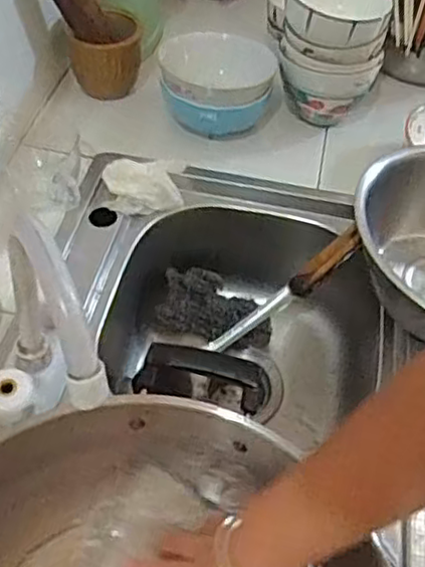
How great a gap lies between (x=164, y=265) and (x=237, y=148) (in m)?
0.186

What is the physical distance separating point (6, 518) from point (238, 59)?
575mm

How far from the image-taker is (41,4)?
0.828 metres

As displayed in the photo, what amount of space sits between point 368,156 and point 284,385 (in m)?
0.311

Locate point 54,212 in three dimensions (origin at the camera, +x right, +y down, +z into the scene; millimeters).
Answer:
(-177, -80, 771)

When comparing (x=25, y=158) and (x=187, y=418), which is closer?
(x=187, y=418)

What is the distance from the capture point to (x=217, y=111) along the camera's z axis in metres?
0.804

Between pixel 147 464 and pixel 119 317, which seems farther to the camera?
pixel 119 317

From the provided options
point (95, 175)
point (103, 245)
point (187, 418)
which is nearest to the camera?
point (187, 418)

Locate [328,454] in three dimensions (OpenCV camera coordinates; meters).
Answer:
(0.075, 0.109, 0.452)

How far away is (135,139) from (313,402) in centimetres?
45.8

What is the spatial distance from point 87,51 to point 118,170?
170mm

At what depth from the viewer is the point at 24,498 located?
58.0cm

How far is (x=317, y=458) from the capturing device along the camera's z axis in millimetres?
456

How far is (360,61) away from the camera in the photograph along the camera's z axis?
0.776 meters

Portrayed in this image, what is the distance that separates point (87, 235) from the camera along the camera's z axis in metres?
0.752

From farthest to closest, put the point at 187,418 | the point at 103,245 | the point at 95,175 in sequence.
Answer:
1. the point at 95,175
2. the point at 103,245
3. the point at 187,418

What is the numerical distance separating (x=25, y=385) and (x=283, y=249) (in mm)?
382

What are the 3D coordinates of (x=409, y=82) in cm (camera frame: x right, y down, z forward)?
(27.8, -28.2, 93.8)

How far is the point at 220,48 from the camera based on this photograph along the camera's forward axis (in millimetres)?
834

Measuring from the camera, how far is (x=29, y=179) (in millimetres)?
771

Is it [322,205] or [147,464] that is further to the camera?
[322,205]

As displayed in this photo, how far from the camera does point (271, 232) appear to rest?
81.9 centimetres
